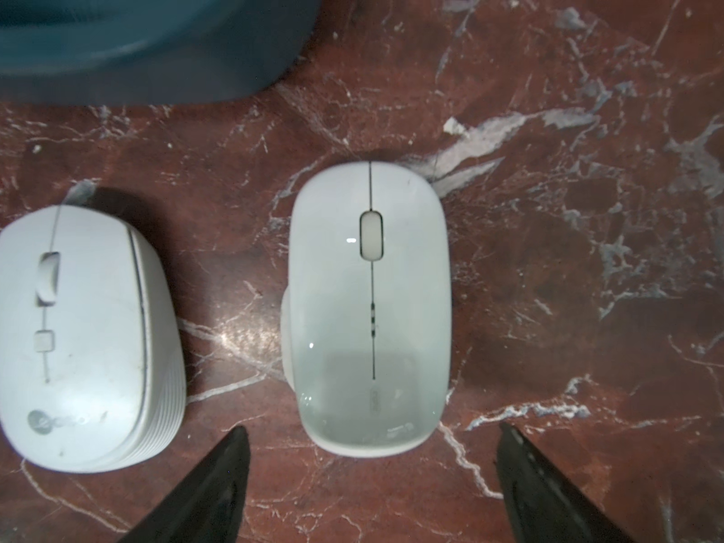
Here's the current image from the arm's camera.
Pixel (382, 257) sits 9.9 centimeters from the camera.
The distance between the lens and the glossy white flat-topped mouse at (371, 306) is 9.9 centimeters.
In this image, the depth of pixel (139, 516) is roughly 15.4 centimeters.
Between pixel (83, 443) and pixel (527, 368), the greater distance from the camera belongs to pixel (527, 368).
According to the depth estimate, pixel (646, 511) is 14.8 centimeters from the camera.
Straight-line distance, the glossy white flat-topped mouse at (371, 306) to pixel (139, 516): 16.0 centimeters.
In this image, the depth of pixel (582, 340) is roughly 13.2 centimeters.
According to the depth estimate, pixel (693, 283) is 12.7 centimeters from the camera.
